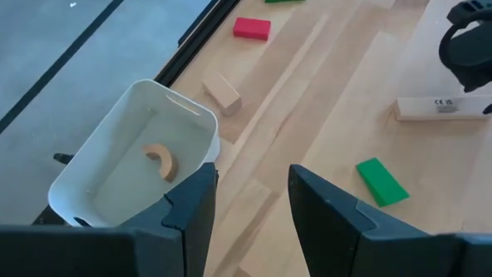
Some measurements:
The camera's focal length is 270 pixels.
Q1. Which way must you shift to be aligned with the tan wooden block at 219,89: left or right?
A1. left

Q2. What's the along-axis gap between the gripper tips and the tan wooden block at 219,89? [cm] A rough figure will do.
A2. 30

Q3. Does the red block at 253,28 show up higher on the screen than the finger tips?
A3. Yes

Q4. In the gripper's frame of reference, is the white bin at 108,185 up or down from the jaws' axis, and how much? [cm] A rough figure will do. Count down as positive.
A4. 16

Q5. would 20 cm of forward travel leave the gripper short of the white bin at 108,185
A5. Yes

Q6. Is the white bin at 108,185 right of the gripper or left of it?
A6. left

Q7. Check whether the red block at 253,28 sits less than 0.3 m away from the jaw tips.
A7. No

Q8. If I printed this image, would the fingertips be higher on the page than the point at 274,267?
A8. Yes

